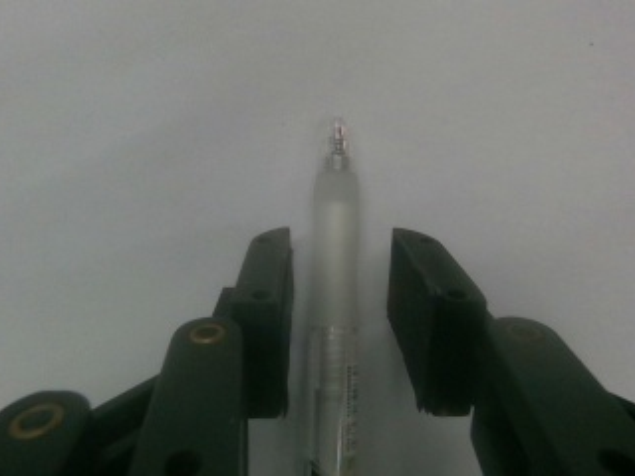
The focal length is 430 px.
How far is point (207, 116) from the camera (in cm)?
11.7
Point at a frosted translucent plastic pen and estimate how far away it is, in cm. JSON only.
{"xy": [332, 332], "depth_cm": 9.7}
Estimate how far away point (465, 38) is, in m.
0.124
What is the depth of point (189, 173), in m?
0.114
